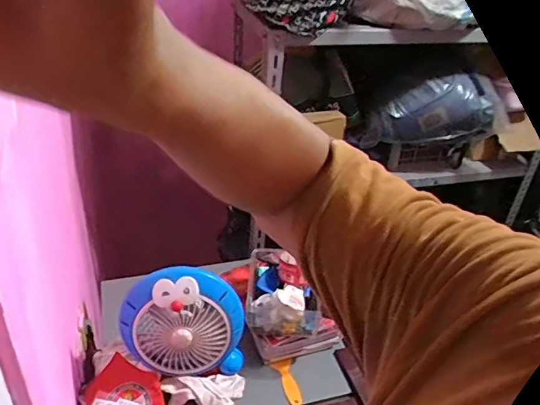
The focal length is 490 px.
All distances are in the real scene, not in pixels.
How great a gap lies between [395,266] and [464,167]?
152.5cm

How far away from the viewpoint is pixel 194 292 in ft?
3.032

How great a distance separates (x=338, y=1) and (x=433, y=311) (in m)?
1.092

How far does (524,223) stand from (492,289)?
1985 mm

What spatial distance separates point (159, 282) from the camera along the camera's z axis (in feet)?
2.989

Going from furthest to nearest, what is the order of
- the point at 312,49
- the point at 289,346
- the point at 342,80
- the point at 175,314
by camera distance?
the point at 342,80, the point at 312,49, the point at 289,346, the point at 175,314

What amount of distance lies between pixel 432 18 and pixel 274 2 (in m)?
0.439

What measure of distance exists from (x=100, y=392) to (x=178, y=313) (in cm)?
23.3

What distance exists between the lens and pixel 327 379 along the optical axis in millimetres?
1039

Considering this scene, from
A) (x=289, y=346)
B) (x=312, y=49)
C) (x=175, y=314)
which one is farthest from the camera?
(x=312, y=49)

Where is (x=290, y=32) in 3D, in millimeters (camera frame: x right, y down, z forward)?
(50, -417, 1196)

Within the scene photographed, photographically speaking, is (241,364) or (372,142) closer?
(241,364)

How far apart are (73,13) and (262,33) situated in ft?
3.891

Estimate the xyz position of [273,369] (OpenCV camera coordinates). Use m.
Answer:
(0.008, 0.366, 1.069)

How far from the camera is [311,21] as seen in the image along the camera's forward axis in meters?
1.203

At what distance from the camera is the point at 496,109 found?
155.9 centimetres

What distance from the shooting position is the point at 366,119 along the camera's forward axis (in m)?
1.512

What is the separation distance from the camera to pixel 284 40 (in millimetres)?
1235

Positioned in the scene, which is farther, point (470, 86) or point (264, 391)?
point (470, 86)

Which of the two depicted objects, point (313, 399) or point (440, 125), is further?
point (440, 125)

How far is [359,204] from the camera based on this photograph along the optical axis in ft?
1.137

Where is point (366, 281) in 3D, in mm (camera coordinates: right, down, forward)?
(66, 55, 336)

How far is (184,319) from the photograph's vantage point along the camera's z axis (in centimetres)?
96.7
